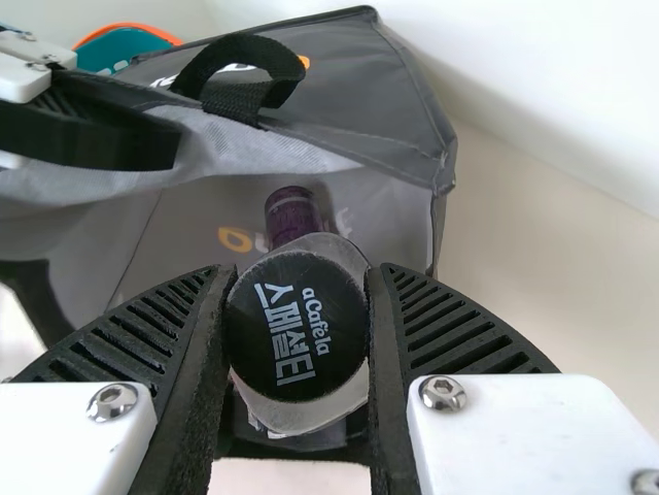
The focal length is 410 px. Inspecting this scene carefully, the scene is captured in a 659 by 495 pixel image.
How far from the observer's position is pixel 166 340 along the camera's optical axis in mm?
84

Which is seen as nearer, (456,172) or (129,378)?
(129,378)

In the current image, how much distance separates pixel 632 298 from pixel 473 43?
0.271 metres

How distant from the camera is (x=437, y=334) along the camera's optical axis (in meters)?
0.086

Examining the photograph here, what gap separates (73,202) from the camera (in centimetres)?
22.1

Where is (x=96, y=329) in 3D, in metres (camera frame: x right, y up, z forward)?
(-0.049, -0.017, 0.084)

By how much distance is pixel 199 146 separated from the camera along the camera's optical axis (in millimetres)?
221

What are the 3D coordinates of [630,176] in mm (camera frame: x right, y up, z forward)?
(269, 63, 359)

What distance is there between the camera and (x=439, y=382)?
0.213 feet

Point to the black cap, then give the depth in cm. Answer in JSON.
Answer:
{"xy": [297, 329], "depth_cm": 10.1}

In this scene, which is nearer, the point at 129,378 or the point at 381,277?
the point at 129,378

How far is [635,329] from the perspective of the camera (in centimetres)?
33.3

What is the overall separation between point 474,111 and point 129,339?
45.0cm

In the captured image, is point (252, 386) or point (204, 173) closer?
point (252, 386)

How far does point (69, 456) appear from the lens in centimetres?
5.3

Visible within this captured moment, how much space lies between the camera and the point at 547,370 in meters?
0.073

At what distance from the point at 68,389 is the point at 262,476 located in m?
0.327

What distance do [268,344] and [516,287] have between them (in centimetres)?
32.8
